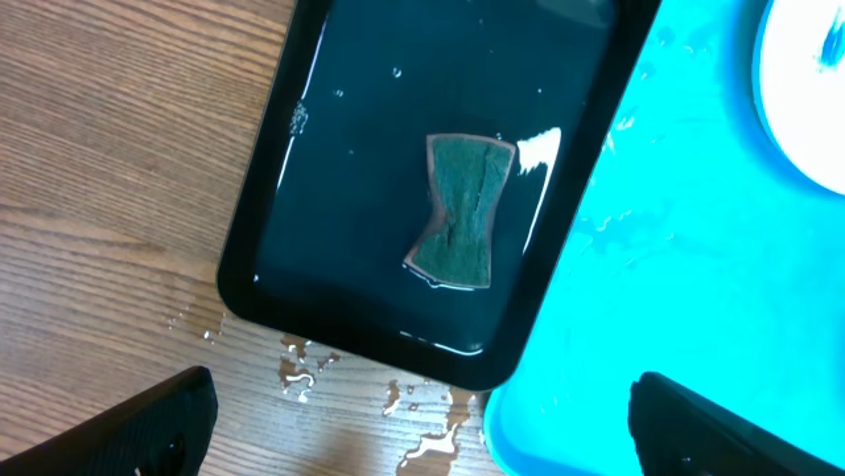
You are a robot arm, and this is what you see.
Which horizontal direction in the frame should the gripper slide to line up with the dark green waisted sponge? right
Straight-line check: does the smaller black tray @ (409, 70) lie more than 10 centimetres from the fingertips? Yes.
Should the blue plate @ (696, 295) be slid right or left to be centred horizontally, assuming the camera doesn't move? left
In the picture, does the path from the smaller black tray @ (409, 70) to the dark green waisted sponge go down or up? down
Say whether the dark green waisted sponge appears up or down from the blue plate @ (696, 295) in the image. up
